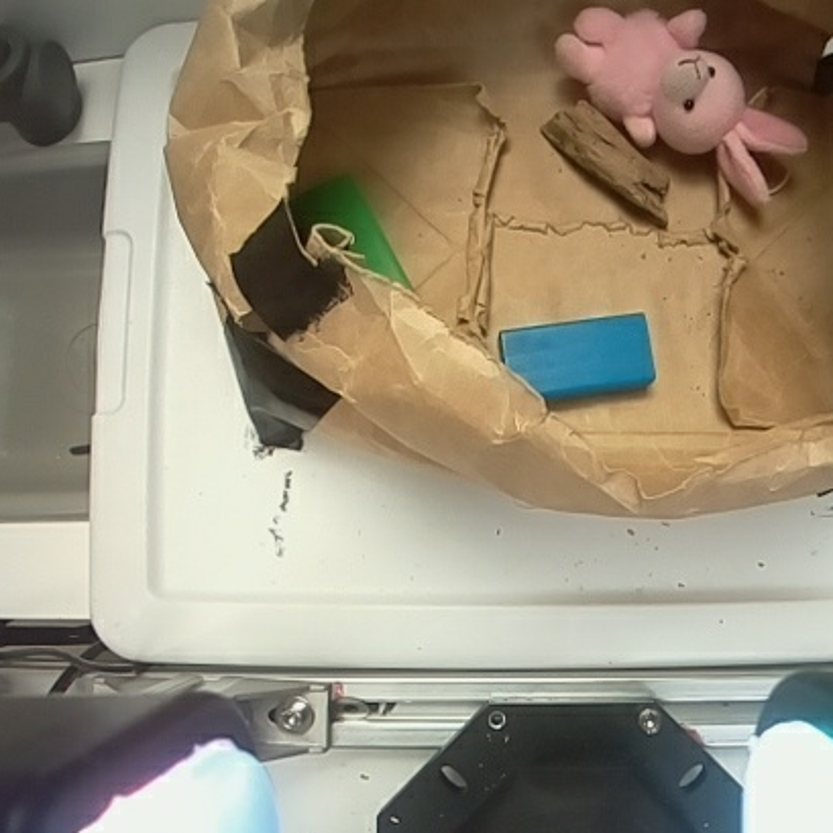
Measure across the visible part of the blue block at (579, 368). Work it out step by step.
Real span ≈ 3.2 cm
Edges: (573, 322), (583, 399)
Apparent span = √((583 − 573)² + (399 − 322)²) = 78 px
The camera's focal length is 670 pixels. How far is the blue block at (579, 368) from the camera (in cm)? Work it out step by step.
Depth = focal length × real span ÷ apparent span = 670 × 3.2 ÷ 78 = 27.5 cm
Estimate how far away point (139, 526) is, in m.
0.288
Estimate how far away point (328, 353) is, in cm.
17.8
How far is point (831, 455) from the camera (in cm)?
16.3
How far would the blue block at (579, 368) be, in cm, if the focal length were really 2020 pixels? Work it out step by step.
Depth = focal length × real span ÷ apparent span = 2020 × 3.2 ÷ 78 = 82.9 cm
